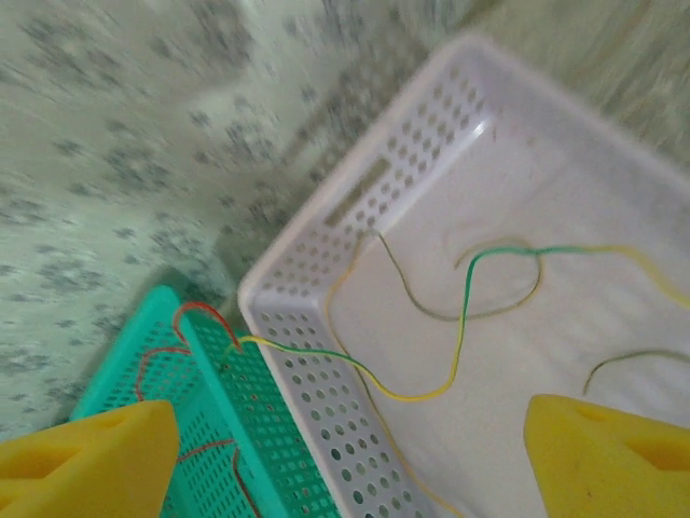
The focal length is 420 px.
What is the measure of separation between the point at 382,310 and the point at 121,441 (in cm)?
28.4

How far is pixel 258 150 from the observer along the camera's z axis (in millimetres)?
348

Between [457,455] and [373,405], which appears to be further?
[373,405]

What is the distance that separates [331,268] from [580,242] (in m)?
0.191

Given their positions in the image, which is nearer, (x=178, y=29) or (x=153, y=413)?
(x=153, y=413)

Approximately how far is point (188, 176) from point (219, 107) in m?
0.063

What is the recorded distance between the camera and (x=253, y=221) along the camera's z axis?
0.407 metres

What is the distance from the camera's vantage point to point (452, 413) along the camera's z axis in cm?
30.4

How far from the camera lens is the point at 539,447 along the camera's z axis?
0.089m

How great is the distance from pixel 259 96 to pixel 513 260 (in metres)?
0.220

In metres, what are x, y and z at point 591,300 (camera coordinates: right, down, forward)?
(0.154, 0.026, 0.263)

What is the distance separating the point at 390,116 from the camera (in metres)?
0.281

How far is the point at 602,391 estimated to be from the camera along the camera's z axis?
25.3cm

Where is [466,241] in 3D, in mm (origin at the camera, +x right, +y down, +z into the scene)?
(90, -14, 316)

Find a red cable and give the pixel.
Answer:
(224,323)

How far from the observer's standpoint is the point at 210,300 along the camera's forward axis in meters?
0.461

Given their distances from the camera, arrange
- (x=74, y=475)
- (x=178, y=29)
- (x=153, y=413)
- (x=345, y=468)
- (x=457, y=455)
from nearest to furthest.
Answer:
(x=74, y=475)
(x=153, y=413)
(x=178, y=29)
(x=345, y=468)
(x=457, y=455)

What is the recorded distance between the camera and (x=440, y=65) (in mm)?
266

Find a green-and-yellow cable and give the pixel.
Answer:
(464,308)
